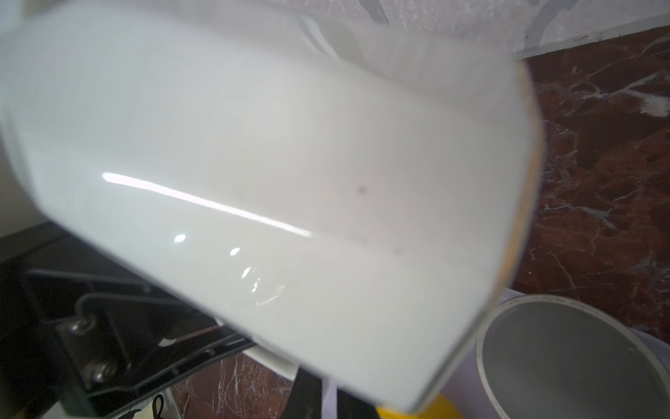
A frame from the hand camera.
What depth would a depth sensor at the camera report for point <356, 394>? ~6.3 cm
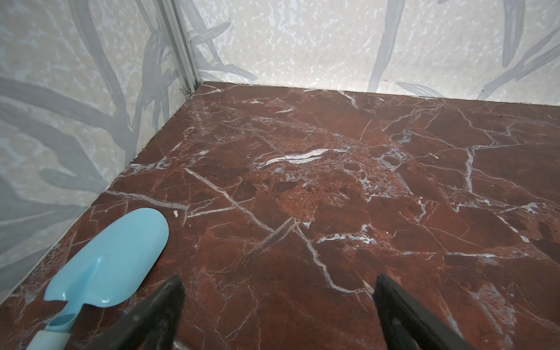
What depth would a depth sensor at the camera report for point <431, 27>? ~32.7 cm
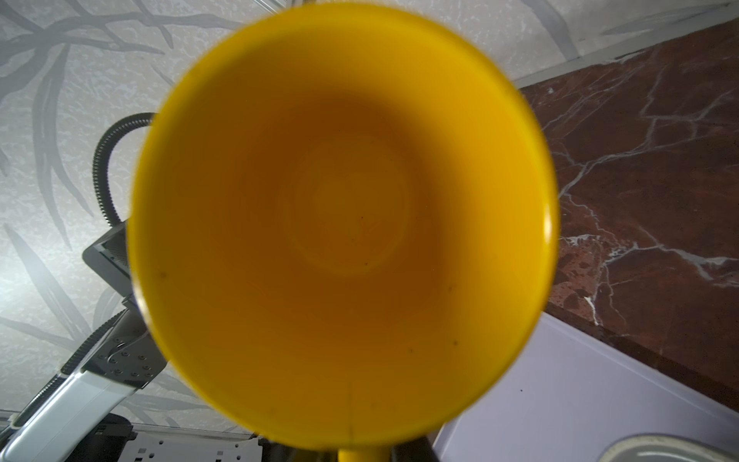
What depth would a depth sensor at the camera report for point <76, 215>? ~54.6 cm
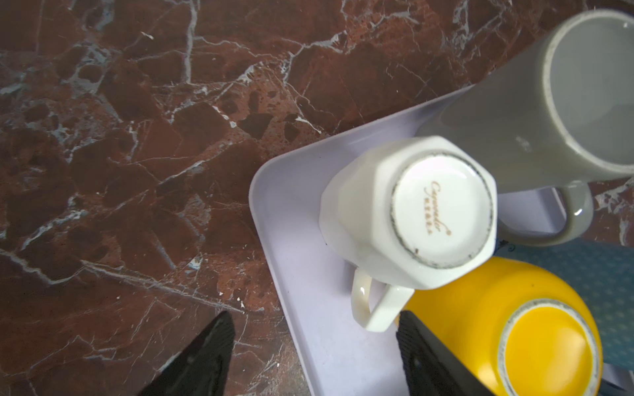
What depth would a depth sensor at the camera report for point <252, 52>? ~21.4 cm
